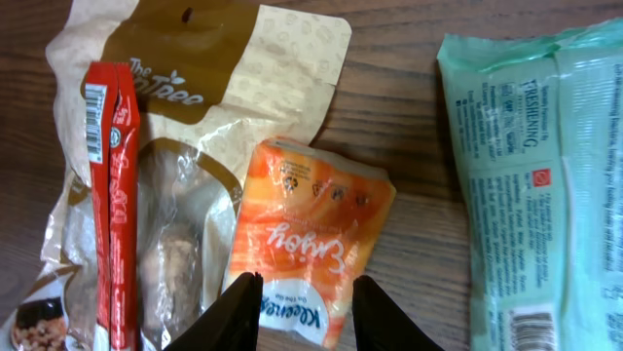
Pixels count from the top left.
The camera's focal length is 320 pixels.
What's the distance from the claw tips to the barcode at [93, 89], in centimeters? The barcode at [93, 89] lies roughly 12.0 centimeters from the fingertips.
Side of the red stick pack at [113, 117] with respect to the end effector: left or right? Horizontally, the red stick pack at [113, 117] is offset from the gripper to the left.
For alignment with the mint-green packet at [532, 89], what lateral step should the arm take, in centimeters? For the fingers to line up with the mint-green packet at [532, 89], the hand should shift 6.4 centimeters right.
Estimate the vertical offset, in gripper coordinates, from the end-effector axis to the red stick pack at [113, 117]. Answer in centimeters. The TCP, moving up or down in the tool frame to center on the red stick pack at [113, 117], needs to go 3.9 centimeters up.
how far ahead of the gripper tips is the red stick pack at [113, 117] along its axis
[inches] Projected onto the approach axis, the distance from the fingertips to the red stick pack at [113, 117] comes to 2.1 inches.
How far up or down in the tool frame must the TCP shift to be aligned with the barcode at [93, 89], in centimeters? In the end effector's frame, the vertical correction needed to align with the barcode at [93, 89] is 4.9 centimeters up.
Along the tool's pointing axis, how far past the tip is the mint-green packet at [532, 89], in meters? The gripper's remaining advance to be level with the mint-green packet at [532, 89] is 0.021 meters.
